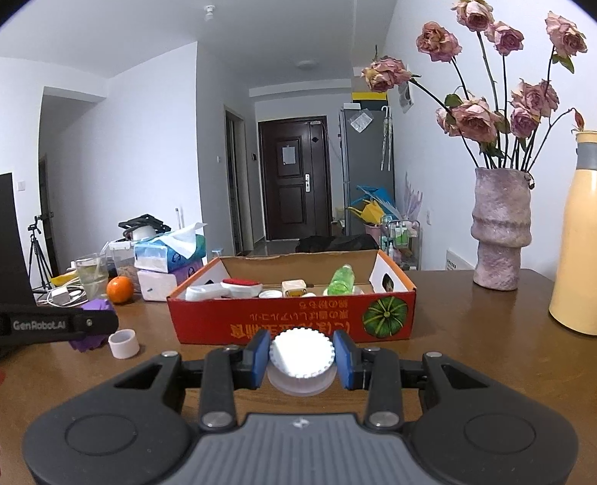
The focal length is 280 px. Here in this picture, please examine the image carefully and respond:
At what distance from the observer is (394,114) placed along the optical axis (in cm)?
261.7

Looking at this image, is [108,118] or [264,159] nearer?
[108,118]

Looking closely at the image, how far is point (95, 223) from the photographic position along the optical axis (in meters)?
2.98

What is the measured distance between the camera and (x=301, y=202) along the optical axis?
16.074 ft

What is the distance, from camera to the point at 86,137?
2.78 metres

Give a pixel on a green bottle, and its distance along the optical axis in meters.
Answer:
(341, 280), 0.369 meters

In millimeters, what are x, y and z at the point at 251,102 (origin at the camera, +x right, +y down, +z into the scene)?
(-814, -2447, 4493)

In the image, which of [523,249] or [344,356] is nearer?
[344,356]

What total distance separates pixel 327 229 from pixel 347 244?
130.18 inches

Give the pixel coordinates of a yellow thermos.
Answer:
(580, 253)

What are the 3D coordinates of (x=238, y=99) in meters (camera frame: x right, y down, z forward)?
(-0.905, -2.170, 3.849)

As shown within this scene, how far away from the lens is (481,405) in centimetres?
5.0

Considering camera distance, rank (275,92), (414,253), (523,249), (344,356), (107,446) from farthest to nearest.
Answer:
(275,92), (414,253), (523,249), (344,356), (107,446)

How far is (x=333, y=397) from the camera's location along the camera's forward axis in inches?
9.93

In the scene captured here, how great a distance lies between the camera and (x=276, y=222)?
5.02 metres

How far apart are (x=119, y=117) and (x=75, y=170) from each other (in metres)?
1.02

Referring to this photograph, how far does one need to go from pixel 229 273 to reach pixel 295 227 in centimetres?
443.4

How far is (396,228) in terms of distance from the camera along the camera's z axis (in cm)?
190.1

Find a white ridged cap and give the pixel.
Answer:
[302, 356]

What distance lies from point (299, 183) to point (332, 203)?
66.0 centimetres
